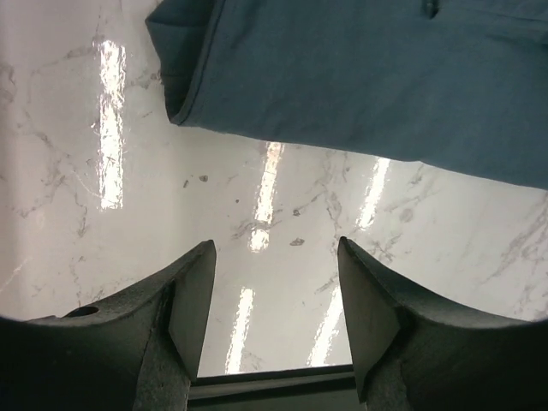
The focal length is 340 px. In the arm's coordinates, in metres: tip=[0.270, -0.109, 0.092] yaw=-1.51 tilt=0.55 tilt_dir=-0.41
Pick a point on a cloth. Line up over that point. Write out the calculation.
Cloth: at (375, 77)
Where the gripper would land: (243, 188)
Error right in the image ≈ 0.087 m
Error up in the image ≈ 0.068 m
Image right, in the arm's axes = (cos(yaw), sin(yaw)) = (cos(-1.51), sin(-1.51)) = (0.061, -0.998)
Image up, in the arm's axes = (-sin(yaw), cos(yaw)) = (0.998, 0.061)
Move = error right × image right + error up × image up = 0.087 × (0.061, -0.998) + 0.068 × (0.998, 0.061) = (0.073, -0.083) m
Goal = tip + move = (0.270, -0.109) + (0.073, -0.083) = (0.343, -0.192) m
Length of the move = √(0.073² + (-0.083)²) = 0.111 m
Lined up before moving (within 0.02 m)? 0.111 ≥ 0.02, so no
